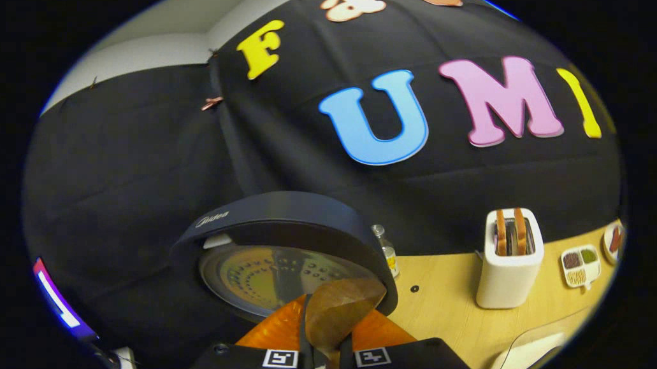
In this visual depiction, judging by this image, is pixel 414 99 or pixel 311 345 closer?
pixel 311 345

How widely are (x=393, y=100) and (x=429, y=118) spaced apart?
0.417ft

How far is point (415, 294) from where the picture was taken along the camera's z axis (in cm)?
43.0

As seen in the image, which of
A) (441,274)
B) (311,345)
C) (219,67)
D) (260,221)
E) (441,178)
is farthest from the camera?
(219,67)

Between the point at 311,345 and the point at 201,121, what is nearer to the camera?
the point at 311,345

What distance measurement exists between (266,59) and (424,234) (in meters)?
0.966

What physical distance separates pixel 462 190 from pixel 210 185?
105.0 centimetres

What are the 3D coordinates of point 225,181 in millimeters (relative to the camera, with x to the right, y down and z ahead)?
(-460, -27, 839)

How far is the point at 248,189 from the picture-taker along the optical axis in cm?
82.1

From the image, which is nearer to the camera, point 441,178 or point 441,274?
point 441,274

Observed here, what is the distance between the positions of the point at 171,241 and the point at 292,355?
1.045 meters

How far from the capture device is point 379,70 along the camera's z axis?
21.12 inches

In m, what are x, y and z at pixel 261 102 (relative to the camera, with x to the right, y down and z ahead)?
(-0.255, -0.369, 0.711)

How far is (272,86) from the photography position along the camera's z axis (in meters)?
0.677

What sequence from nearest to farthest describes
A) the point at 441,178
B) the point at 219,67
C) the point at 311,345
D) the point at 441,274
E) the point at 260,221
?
the point at 311,345 → the point at 260,221 → the point at 441,274 → the point at 441,178 → the point at 219,67

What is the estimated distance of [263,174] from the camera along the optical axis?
2.580ft

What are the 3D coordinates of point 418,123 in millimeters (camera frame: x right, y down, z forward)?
(273, -217, 559)

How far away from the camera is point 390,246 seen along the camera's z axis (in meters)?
0.492

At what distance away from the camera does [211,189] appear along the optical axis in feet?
2.858

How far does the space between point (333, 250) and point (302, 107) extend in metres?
0.658

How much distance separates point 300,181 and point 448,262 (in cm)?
59.2

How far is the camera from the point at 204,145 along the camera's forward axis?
2.712ft

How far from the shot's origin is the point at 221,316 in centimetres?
76.6
